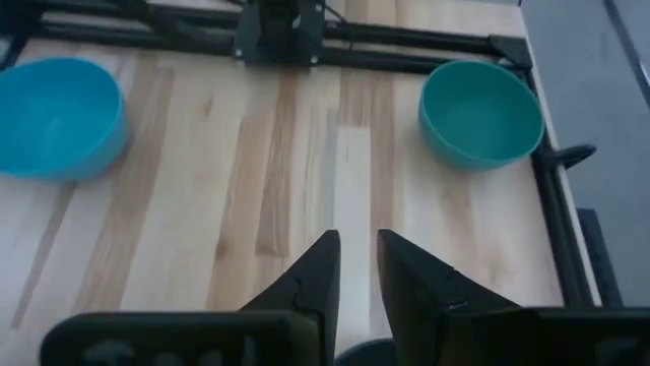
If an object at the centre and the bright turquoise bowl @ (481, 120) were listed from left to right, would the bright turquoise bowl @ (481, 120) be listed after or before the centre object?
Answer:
after
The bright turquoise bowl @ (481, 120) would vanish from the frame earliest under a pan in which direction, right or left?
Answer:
left
